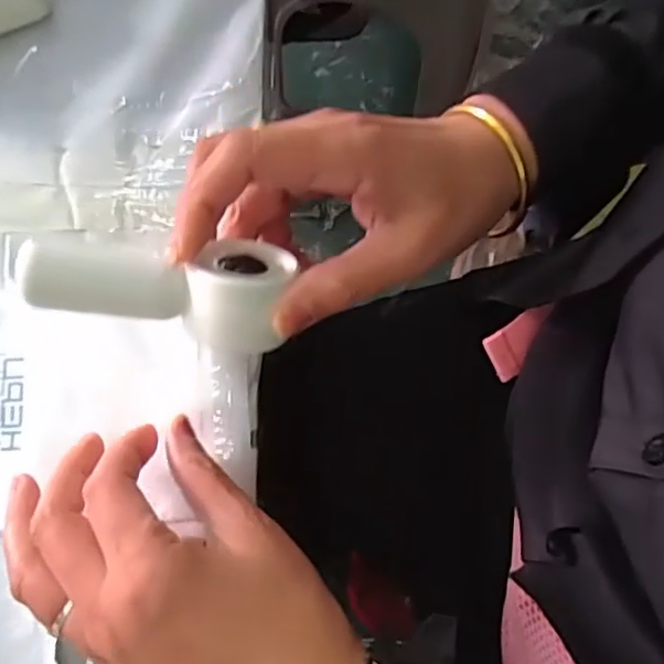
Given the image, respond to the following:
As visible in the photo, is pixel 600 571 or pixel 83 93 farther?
pixel 83 93

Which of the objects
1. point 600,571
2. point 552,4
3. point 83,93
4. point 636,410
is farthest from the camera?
point 552,4

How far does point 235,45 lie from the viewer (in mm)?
385

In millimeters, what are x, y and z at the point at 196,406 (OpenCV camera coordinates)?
(-67, 37, 329)

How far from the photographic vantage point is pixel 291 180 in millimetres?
258

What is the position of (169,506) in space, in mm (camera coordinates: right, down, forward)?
(-80, 85, 322)

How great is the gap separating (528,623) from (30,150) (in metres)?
0.377

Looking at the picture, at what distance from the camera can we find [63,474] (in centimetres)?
27.7

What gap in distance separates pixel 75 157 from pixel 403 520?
0.996ft

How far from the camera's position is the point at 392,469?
0.464 metres

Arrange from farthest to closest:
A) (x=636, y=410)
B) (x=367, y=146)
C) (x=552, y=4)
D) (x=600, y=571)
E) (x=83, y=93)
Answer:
(x=552, y=4) → (x=83, y=93) → (x=600, y=571) → (x=367, y=146) → (x=636, y=410)

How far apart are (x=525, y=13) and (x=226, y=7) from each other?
3.375 ft

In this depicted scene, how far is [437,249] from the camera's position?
10.73 inches

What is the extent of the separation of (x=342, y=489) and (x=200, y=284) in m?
0.244

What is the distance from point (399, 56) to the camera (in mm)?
1183

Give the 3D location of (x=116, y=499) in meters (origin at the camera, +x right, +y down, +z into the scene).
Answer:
(-0.082, 0.064, 0.251)

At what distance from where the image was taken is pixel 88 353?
1.101 feet

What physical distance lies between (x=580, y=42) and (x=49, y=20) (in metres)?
0.290

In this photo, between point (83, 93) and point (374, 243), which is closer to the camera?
point (374, 243)

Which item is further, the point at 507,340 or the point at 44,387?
the point at 507,340

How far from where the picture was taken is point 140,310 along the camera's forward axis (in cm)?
26.8

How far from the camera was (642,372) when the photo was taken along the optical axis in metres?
0.236

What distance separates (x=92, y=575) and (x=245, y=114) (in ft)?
0.842
